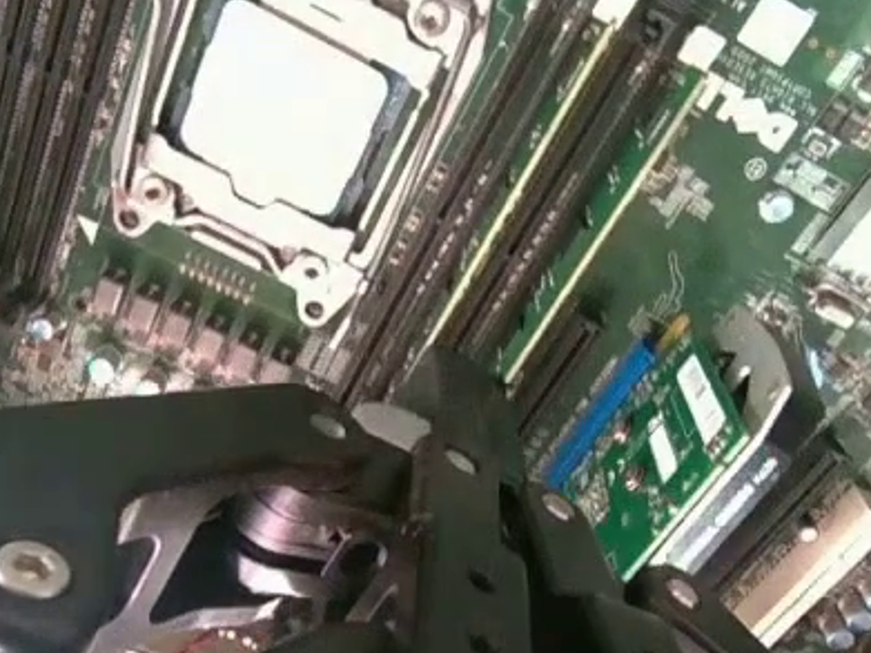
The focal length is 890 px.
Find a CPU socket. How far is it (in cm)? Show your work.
Location: (306, 65)
Edges: (134, 79), (438, 150)
Size in the image = √((438 − 134)² + (150 − 79)²) = 312 px
True size ≈ 7.8 cm
Depth = focal length × true size / size in the image = 890 × 7.8 / 312 = 22.2 cm
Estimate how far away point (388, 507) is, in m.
0.123
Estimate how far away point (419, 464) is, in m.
0.125
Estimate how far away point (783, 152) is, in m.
0.216
